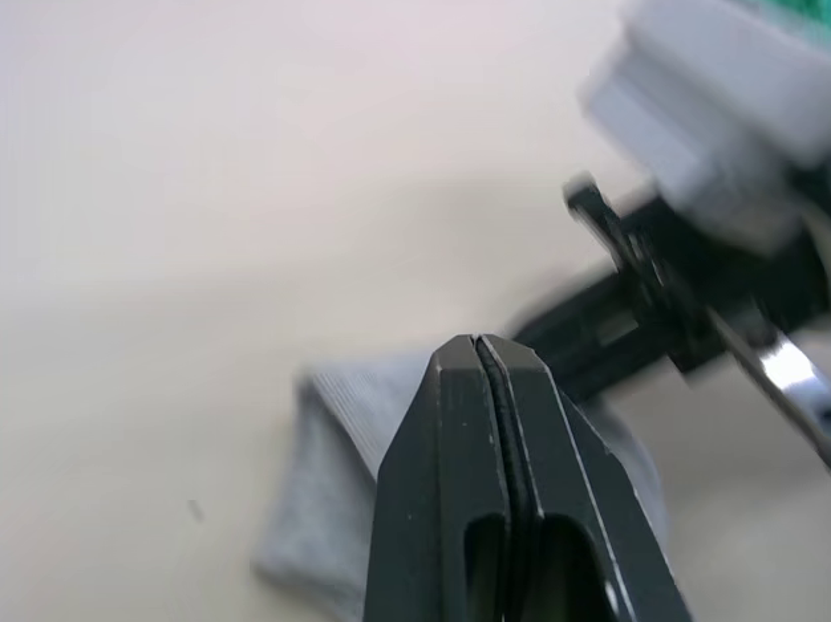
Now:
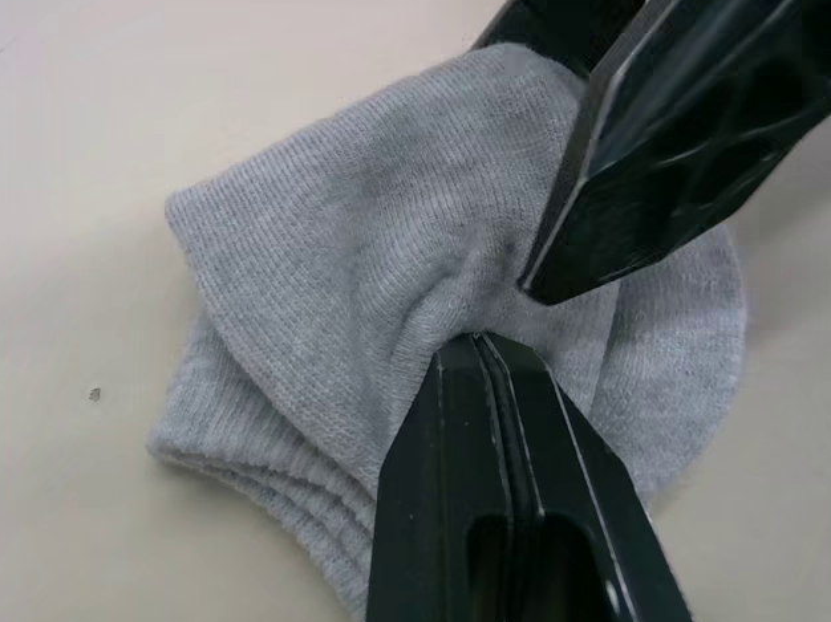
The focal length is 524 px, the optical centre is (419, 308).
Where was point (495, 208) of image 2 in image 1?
hidden
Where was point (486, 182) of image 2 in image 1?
hidden
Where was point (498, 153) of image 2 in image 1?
hidden
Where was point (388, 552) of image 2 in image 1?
on the gripper
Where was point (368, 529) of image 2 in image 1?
out of view
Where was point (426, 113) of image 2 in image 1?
hidden
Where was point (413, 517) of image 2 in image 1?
on the gripper
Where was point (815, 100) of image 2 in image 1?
moved
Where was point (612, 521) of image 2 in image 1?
on the gripper
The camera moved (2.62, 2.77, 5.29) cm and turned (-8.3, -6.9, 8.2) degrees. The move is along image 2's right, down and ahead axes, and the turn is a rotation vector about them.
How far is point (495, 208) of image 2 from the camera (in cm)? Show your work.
Same point in image 1: hidden, so can't triangulate
Depth ≈ 9.7 cm
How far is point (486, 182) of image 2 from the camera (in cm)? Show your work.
Same point in image 1: hidden, so can't triangulate
Depth ≈ 9.7 cm
